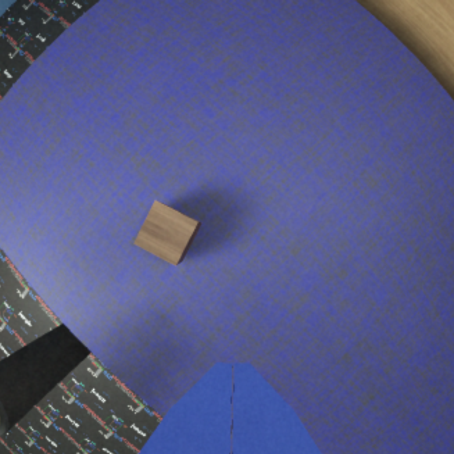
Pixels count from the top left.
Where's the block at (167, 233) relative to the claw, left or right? Left.
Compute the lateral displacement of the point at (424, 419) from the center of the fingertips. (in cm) Right by 25.7 centimeters.
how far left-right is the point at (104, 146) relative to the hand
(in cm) Left by 13.4 centimeters.
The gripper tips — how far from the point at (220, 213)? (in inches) 7.8 inches.
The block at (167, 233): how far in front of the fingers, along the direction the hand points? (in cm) 14.9 centimeters.
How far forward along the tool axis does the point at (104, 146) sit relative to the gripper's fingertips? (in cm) 22.7 centimeters.
